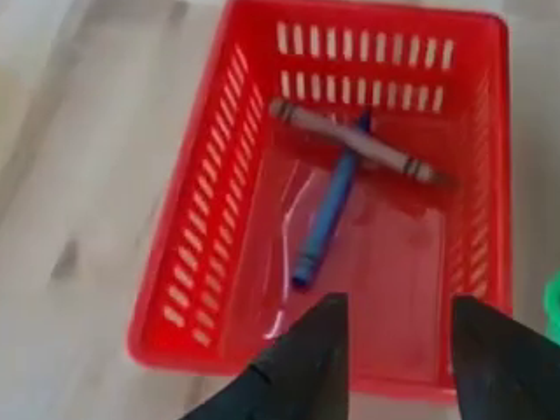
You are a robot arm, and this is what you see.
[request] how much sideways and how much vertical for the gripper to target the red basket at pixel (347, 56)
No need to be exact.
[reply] 12 mm left, then 38 mm up
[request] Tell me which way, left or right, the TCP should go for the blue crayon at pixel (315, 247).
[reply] left
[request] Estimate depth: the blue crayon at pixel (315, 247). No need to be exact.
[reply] about 229 mm
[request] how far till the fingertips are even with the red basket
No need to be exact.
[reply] about 155 mm
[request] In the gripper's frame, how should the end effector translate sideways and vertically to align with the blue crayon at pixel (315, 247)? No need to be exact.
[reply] 24 mm left, then 33 mm down
